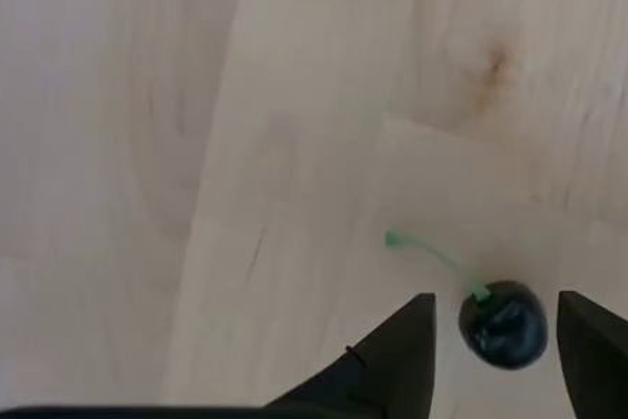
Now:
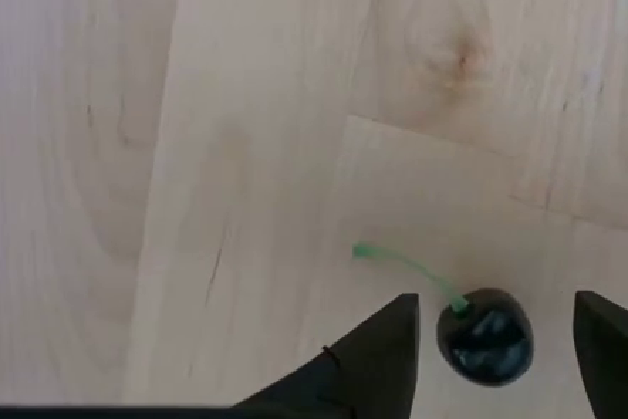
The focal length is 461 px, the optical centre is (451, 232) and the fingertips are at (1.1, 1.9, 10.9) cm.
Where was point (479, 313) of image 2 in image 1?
[499, 302]
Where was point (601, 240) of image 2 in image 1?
[614, 240]
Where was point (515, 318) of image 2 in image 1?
[531, 309]
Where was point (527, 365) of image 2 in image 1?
[542, 352]
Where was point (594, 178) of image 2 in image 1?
[611, 183]
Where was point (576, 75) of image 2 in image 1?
[599, 87]
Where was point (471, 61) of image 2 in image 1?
[503, 69]
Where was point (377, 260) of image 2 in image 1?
[405, 250]
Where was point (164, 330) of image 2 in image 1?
[206, 307]
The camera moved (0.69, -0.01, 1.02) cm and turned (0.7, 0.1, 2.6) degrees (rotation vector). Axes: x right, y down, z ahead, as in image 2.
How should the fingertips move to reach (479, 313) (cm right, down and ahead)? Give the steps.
Match in image 1: (499, 302)
Lens distortion: small
Corrected for the turn = (499, 302) rotated by (-0.7, -0.1, -2.6) degrees = (502, 306)
Parallax in x = 502 - 479 = 23 px
Pixels from centre = 502 - 451 = 51 px
Depth = (focal length · move right - pixels from centre · move ahead) / parallax = (461 · 0.69 - 51 · 1.02) / 23 = (318.09 - 52.02) / 23 = 266.07 / 23 = 11.6 cm
Right of the camera = (x - centre x) · depth / focal length = (479 - 451) · 11.6 / 461 = 0.7 cm
Down from the camera = (y - centre y) · depth / focal length = (313 - 232) · 11.6 / 461 = 2.0 cm
Offset = (right, down, depth) - fingertips = (0.7, 2.0, 11.6) - (1.1, 1.9, 10.9) = (-0.4, 0.1, 0.7) cm
Between the fingers? maybe
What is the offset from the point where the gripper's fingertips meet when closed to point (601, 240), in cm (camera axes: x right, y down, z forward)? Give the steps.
Match in image 1: (614, 240)
Lens distortion: small
Corrected for the turn = (614, 240) rotated by (-0.7, -0.1, -2.6) degrees = (613, 238)
Parallax in x = 613 - 601 = 12 px
Pixels from centre = 613 - 451 = 162 px
Depth = (focal length · move right - pixels from centre · move ahead) / parallax = (461 · 0.69 - 162 · 1.02) / 12 = (318.09 - 165.24) / 12 = 152.85 / 12 = 12.7 cm
Right of the camera = (x - centre x) · depth / focal length = (601 - 451) · 12.7 / 461 = 4.1 cm
Down from the camera = (y - centre y) · depth / focal length = (240 - 232) · 12.7 / 461 = 0.2 cm
Offset = (right, down, depth) - fingertips = (4.1, 0.2, 12.7) - (1.1, 1.9, 10.9) = (3.0, -1.7, 1.8) cm
Between the fingers? no
